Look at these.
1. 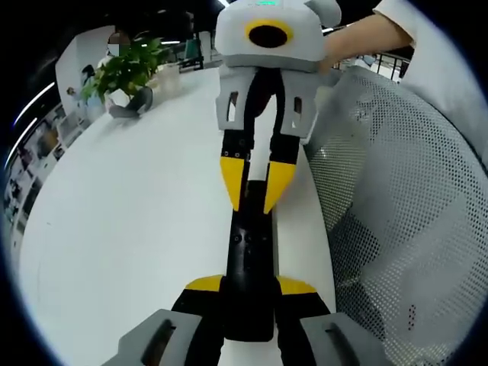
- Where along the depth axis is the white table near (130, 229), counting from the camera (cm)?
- 15.2cm.
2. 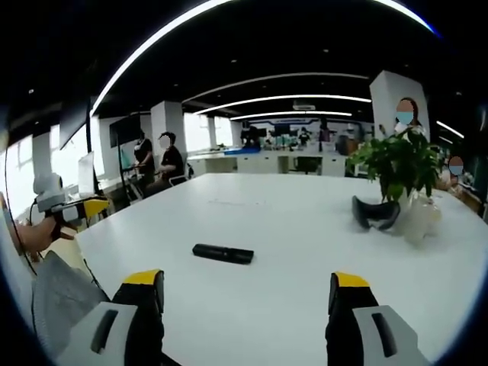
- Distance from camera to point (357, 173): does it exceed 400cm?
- No.
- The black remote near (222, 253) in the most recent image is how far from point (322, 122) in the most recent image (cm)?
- 377.5cm.
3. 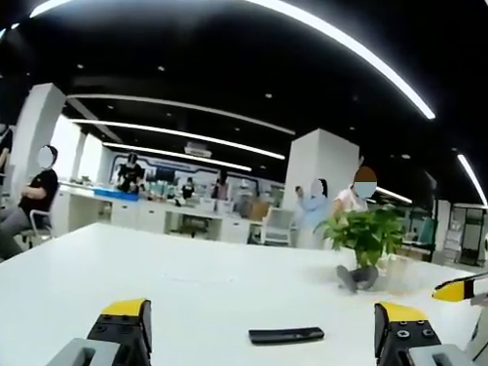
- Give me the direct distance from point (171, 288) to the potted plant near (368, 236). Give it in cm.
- 67.0cm.
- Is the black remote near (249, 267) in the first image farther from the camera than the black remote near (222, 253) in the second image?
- No.
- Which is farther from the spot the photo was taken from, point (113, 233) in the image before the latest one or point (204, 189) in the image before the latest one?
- Point (204, 189) in the image before the latest one.
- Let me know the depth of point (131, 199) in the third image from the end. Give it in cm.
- 18.0cm.
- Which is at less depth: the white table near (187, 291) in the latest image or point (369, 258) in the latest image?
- The white table near (187, 291) in the latest image.
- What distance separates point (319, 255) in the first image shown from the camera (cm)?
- 13.4cm.
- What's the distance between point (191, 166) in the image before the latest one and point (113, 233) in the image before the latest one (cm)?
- 288.3cm.
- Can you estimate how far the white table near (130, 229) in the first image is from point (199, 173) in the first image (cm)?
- 11.7cm.
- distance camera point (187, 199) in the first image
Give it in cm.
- 17.9cm.
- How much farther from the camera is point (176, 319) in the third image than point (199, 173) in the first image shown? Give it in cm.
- 11.2cm.
